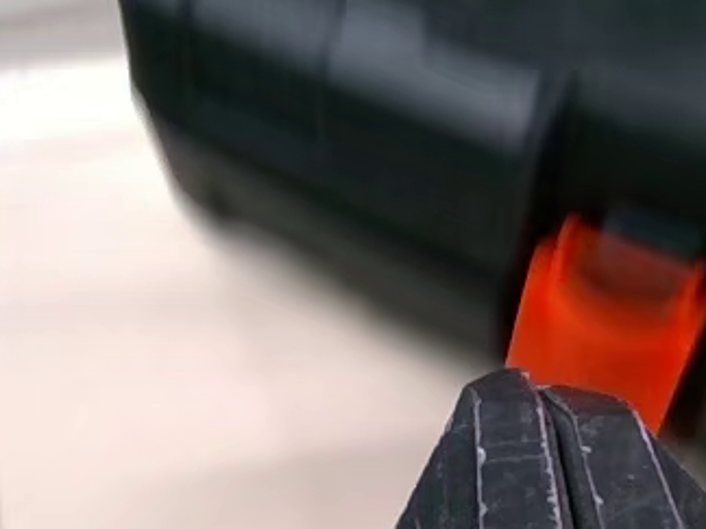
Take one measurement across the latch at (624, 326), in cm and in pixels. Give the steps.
Actual size ≈ 2.8 cm
Opposite edges: (522, 291), (693, 351)
Size in pixels = √((693 − 522)² + (351 − 291)²) = 181 px
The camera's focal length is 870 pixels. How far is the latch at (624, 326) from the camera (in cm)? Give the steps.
Distance = focal length × actual size ÷ size in pixels = 870 × 2.8 ÷ 181 = 13.5 cm
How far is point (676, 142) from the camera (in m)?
0.122
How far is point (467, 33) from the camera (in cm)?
13.4
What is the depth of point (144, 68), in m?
0.159
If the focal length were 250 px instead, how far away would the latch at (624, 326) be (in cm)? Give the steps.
Distance = focal length × actual size ÷ size in pixels = 250 × 2.8 ÷ 181 = 3.9 cm
